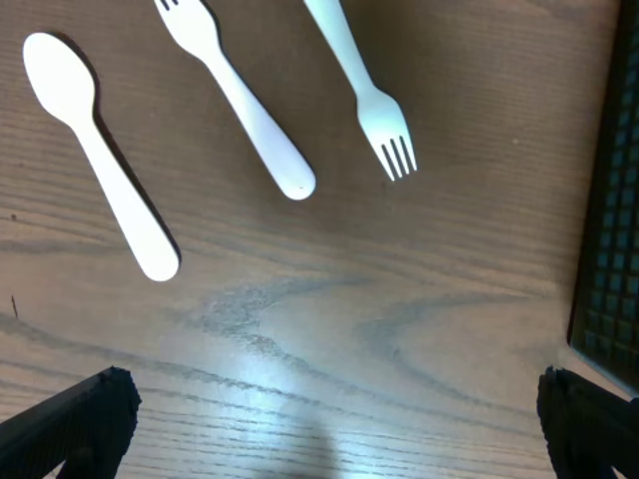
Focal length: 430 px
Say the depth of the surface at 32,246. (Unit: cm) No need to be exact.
The depth is 27 centimetres.
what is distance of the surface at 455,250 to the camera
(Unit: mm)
Estimated at 272 millimetres.
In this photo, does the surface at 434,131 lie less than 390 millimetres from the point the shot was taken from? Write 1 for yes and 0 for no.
1
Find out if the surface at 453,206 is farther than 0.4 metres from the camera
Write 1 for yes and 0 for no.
0
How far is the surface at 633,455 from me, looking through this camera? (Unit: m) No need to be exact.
Maybe 0.06 metres.
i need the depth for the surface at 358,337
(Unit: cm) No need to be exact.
Close to 27 centimetres.
